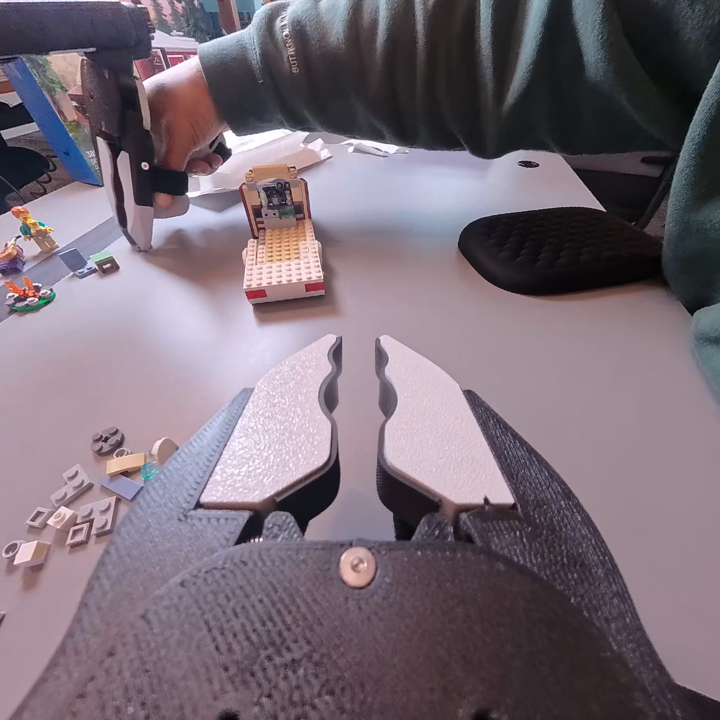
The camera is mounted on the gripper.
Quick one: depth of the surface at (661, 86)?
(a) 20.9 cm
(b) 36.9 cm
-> (a)
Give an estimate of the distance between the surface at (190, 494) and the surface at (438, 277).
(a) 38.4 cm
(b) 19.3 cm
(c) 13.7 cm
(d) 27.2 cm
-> (d)
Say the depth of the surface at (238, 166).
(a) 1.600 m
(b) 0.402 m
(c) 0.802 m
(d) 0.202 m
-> (b)
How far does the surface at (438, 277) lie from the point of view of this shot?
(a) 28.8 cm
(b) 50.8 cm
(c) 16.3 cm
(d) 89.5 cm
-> (a)
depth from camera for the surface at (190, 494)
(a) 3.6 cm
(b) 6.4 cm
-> (b)
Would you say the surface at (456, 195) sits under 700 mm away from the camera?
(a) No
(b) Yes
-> (b)
